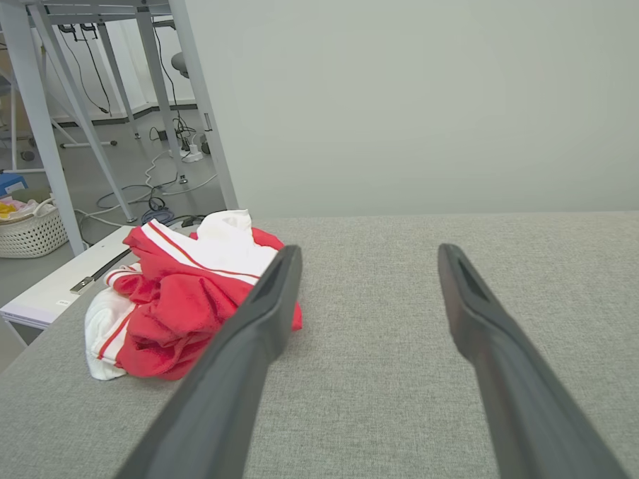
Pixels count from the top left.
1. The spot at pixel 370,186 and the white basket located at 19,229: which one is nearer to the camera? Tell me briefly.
I'd say the spot at pixel 370,186.
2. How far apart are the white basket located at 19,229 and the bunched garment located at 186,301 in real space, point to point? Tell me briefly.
They're about 46.8 in apart.
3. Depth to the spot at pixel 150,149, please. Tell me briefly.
Its depth is about 83.3 in.
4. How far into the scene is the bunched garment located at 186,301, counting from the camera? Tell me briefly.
10.2 in, roughly.
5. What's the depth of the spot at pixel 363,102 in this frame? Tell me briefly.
It's roughly 23.9 in from the lens.
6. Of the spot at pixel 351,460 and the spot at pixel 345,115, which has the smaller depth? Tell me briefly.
The spot at pixel 351,460 sits closer.
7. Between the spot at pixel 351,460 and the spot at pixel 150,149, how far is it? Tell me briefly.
Somewhere around 89.0 in.
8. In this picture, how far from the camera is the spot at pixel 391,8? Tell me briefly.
20.4 in.
